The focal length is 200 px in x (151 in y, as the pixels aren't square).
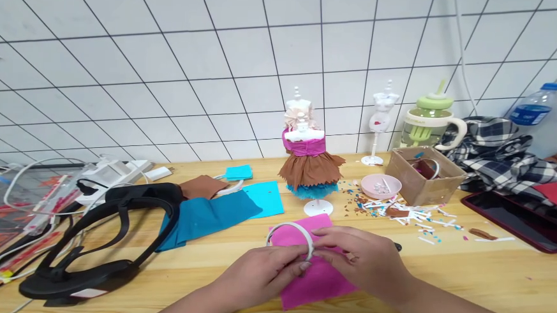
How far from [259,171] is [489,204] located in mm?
577

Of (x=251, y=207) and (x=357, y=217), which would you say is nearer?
(x=357, y=217)

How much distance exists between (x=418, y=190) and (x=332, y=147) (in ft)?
3.535

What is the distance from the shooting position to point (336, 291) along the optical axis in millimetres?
241

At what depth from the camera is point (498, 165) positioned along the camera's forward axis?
0.315 m

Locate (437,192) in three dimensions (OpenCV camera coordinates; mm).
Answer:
(313, 91, 337)

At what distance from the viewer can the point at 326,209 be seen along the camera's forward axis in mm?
395

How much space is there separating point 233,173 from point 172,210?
0.196 m

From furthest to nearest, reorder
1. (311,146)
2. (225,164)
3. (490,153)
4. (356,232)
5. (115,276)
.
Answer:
(225,164), (490,153), (115,276), (311,146), (356,232)

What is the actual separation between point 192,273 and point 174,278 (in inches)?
1.06

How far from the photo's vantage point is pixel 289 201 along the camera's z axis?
0.448m

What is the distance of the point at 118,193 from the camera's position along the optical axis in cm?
49.6

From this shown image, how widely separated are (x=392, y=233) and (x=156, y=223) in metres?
0.493

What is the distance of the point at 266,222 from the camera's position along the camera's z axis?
1.320 feet

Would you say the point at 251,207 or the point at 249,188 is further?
the point at 249,188

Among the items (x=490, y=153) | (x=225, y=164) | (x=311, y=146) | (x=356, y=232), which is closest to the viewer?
(x=356, y=232)

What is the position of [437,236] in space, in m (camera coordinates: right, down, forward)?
(0.283, 0.186, 0.289)

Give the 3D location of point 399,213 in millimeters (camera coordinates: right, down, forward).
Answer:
(238, 147, 344)

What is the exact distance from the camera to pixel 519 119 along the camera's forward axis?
420 mm

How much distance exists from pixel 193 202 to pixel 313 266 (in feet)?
1.041

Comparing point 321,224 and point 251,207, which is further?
point 251,207

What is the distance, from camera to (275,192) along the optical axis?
487 mm

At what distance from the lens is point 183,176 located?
614 millimetres
